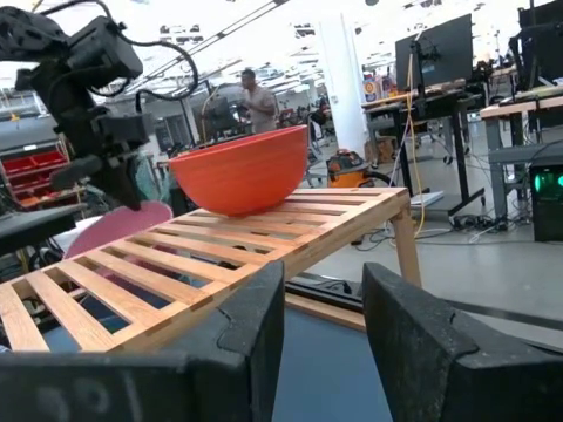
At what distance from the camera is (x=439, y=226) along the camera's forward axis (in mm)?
2570

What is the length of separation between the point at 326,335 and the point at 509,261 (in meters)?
1.903

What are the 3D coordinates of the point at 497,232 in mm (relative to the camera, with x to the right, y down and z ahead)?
(1355, 136, 2290)

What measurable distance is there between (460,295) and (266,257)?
5.794 feet

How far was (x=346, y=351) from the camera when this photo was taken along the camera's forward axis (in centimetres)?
40.3

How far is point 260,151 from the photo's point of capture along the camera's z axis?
0.336 meters

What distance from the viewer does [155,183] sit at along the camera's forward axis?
737 millimetres

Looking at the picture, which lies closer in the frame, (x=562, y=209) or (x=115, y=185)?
(x=115, y=185)

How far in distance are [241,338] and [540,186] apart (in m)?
2.498

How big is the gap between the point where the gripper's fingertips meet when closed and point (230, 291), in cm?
13.3

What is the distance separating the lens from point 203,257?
293mm

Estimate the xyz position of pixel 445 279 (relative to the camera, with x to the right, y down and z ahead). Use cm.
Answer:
(85.2, 35.7, 191.4)

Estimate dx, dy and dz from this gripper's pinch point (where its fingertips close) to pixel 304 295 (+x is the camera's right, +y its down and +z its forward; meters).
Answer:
(0.020, 0.103, 0.431)

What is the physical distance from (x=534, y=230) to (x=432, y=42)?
1.343 meters

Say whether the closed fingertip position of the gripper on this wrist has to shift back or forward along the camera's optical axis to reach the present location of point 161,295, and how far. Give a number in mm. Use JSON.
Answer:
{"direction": "forward", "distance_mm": 133}

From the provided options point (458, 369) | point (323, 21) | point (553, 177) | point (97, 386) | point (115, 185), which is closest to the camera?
point (97, 386)

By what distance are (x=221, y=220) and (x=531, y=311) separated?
165.0cm

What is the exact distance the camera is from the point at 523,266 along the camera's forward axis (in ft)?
6.121

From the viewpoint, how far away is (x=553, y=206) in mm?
2058

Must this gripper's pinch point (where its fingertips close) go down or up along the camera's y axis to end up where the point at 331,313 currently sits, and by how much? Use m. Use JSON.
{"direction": "down", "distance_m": 0.110}

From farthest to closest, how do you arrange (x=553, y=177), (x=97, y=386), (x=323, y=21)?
(x=323, y=21) > (x=553, y=177) > (x=97, y=386)

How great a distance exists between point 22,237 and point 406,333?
51.46 inches

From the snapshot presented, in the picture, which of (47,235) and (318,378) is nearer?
(318,378)

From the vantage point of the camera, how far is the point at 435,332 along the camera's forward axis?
0.068 meters

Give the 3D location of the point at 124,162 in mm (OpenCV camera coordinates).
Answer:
(-218, -68, 526)

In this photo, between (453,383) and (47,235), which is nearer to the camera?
(453,383)

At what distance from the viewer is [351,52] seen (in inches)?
130.75
